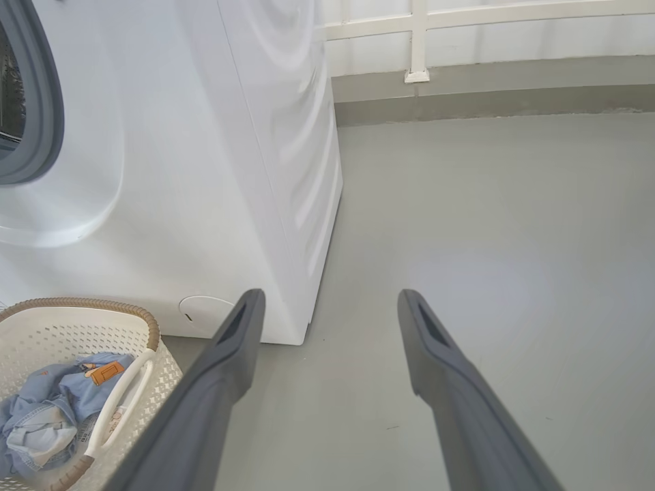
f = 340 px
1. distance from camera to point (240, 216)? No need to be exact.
30 centimeters
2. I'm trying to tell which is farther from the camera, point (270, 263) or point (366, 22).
point (366, 22)
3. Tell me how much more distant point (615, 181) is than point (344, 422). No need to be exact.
25 centimeters
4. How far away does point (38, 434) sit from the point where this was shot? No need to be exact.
38 centimeters
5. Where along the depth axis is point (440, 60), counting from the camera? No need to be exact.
107 centimeters
